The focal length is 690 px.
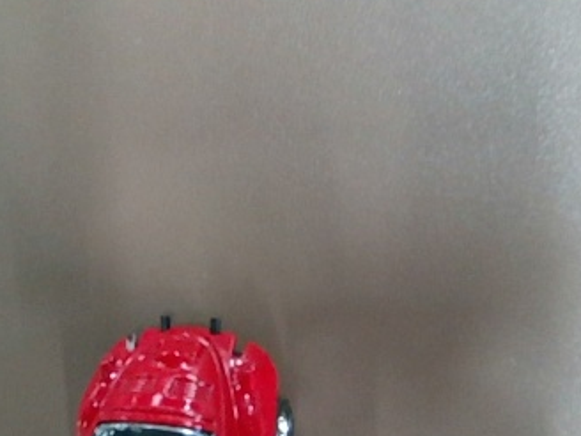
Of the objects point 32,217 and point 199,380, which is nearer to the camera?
point 199,380

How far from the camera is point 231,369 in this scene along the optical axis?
0.139m

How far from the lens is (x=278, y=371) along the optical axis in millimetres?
155

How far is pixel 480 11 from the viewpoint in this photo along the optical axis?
0.144 m

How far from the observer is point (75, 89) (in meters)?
0.160

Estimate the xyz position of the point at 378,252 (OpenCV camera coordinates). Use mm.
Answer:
(19, 8, 151)

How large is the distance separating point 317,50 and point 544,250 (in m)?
0.063

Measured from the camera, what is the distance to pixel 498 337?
0.147 metres

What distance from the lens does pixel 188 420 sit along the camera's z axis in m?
0.124

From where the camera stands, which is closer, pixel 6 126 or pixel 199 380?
pixel 199 380

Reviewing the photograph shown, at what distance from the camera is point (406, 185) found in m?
0.149

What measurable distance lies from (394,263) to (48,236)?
0.083 metres

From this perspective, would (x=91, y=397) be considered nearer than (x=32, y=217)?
Yes

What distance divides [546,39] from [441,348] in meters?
0.066

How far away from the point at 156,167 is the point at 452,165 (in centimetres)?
6.5

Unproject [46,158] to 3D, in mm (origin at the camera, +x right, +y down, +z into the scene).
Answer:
(-59, -14, 163)

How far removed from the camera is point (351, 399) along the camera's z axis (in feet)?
0.505

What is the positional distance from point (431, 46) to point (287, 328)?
67mm

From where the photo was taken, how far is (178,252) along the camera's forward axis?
0.521 ft

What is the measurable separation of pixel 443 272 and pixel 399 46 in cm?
4.8

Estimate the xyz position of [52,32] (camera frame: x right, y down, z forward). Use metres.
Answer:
(-0.056, -0.044, 0.161)
